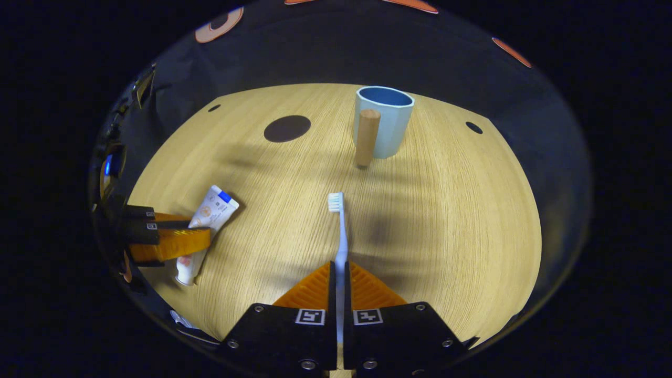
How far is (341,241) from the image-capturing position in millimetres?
163

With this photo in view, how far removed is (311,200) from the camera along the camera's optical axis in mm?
207

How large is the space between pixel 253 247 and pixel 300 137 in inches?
8.52

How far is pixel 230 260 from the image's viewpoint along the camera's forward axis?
164 mm

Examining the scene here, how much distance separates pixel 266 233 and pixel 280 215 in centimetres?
3.1

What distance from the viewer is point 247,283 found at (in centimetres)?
15.0

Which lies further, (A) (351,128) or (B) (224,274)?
(A) (351,128)

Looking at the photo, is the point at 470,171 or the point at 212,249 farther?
the point at 470,171

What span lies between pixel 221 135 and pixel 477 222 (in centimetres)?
54.8

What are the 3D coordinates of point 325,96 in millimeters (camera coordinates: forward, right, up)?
(380, -30, 292)

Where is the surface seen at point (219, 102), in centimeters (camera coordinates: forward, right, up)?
(46.6, -48.3, 42.5)

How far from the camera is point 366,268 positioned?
0.160 metres

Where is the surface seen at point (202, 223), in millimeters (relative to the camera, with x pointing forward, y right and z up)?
(158, -167, -43)

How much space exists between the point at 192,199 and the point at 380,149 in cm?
32.4

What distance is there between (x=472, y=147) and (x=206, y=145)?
62.0 cm

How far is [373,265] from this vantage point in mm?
161

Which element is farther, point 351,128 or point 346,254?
point 351,128

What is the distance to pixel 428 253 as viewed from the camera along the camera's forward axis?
0.165 meters

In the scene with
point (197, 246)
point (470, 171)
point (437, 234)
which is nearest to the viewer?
point (197, 246)

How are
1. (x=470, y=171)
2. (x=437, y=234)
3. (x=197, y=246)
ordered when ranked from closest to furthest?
(x=197, y=246)
(x=437, y=234)
(x=470, y=171)

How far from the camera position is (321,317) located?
0.060 m

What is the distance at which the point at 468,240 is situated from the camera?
0.546 ft

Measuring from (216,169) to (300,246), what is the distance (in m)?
0.226
